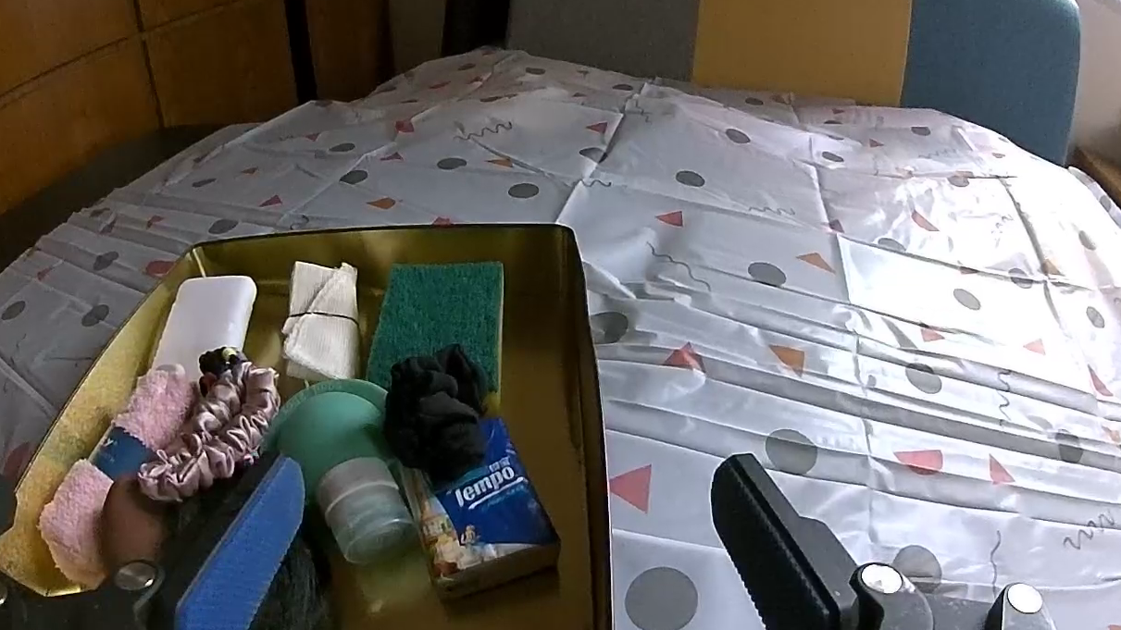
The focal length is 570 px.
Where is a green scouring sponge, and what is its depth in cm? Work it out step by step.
Location: (436, 312)
Endpoints: (378, 321), (501, 327)
Size in the image = √((501 - 378)² + (327 - 321)²) = 123 px
True size ≈ 6.9 cm
Distance = focal length · true size / size in the image = 570 · 6.9 / 123 = 32.0 cm
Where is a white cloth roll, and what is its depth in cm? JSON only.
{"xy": [321, 315], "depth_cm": 32.4}
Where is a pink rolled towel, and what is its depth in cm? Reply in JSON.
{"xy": [140, 422], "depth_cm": 24.3}
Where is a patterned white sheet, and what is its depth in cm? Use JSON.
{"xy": [879, 301], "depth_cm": 37.2}
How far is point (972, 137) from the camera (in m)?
0.573
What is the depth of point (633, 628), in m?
0.200
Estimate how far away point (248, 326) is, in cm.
36.3
